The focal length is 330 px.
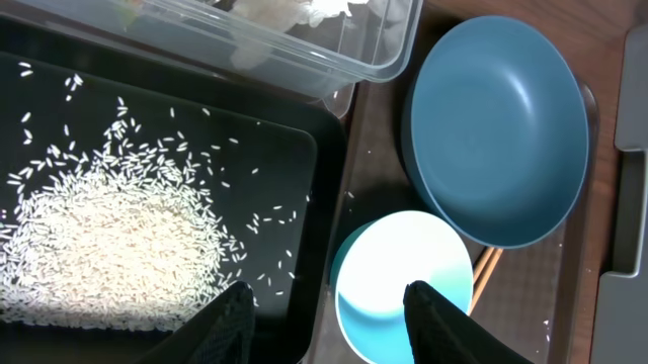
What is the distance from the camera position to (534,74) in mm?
318

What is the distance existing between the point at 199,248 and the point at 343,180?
0.117 m

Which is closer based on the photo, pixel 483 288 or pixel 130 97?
pixel 130 97

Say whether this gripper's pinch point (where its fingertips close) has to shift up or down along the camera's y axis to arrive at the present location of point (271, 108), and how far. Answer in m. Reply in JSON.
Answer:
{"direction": "up", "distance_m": 0.088}

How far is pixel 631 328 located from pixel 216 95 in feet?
1.586

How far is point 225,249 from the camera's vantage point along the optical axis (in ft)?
0.810

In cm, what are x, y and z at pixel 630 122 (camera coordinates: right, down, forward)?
(37.0, -7.3, 39.7)

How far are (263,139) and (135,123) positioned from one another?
0.295ft

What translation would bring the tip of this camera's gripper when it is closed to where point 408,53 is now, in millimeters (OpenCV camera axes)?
(48, -108, 92)

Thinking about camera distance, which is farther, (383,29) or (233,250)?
(233,250)

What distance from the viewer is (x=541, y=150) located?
334mm

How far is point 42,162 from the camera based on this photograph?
0.210 m

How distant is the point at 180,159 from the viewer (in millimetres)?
238

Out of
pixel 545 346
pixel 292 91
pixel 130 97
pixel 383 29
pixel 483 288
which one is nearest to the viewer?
pixel 383 29

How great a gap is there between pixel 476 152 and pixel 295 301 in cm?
22.4

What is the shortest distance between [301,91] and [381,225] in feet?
0.414

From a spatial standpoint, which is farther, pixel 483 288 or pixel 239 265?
pixel 483 288

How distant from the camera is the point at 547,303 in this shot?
1.177 ft

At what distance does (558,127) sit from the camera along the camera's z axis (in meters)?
0.324

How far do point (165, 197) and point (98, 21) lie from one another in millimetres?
120

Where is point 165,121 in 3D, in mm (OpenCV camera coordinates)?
(-116, -44, 235)

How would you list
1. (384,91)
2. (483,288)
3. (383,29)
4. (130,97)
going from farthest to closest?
1. (483,288)
2. (384,91)
3. (130,97)
4. (383,29)

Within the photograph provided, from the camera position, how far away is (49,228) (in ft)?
0.689

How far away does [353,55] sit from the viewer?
269mm

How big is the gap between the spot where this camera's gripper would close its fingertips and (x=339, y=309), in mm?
167

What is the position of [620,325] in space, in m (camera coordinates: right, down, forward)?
(0.330, 0.160, 0.366)

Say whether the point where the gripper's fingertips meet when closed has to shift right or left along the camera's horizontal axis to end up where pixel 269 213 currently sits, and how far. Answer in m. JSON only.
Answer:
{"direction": "left", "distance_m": 0.044}
